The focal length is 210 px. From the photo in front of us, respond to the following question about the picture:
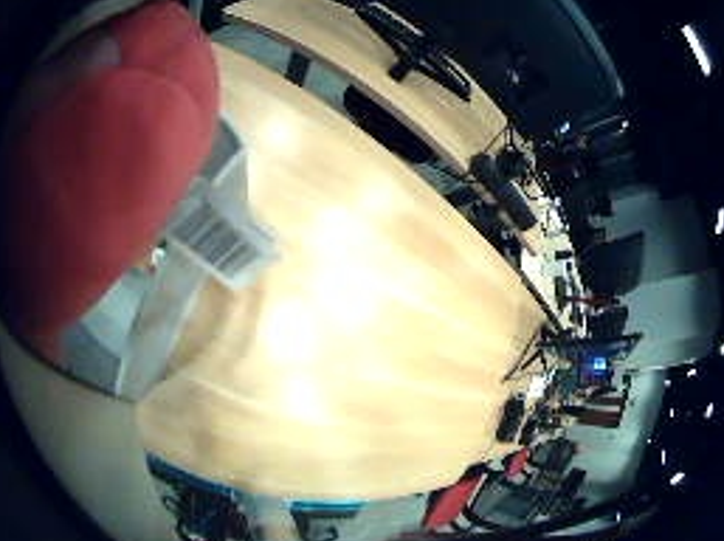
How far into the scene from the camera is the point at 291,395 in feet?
1.018

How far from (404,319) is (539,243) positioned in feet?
2.150

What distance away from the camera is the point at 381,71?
35.3 centimetres

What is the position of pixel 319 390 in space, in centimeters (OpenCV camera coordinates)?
(-7.0, 20.2, 33.2)

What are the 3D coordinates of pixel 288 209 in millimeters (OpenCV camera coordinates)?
(-120, -96, 324)

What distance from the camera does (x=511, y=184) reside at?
0.438m

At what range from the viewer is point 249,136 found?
292 millimetres

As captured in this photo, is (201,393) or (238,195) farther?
(201,393)

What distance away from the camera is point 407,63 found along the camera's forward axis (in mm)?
320

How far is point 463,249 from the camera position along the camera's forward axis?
51.0 centimetres

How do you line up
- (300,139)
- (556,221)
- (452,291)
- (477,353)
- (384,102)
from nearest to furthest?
(300,139) → (384,102) → (452,291) → (477,353) → (556,221)

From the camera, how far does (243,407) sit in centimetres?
27.4

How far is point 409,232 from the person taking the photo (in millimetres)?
432

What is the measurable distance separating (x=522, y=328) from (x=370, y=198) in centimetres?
82.9

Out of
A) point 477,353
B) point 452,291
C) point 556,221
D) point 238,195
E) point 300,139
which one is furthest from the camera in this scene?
point 556,221

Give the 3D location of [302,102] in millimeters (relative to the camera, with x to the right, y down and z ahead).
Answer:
(-124, -334, 336)

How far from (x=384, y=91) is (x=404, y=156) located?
53.0 centimetres

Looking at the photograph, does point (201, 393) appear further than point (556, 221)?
No

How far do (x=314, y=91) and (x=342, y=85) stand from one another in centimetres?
24.5

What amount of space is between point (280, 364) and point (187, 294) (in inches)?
6.73

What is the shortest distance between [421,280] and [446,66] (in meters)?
0.646

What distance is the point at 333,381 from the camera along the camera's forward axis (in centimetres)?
34.4
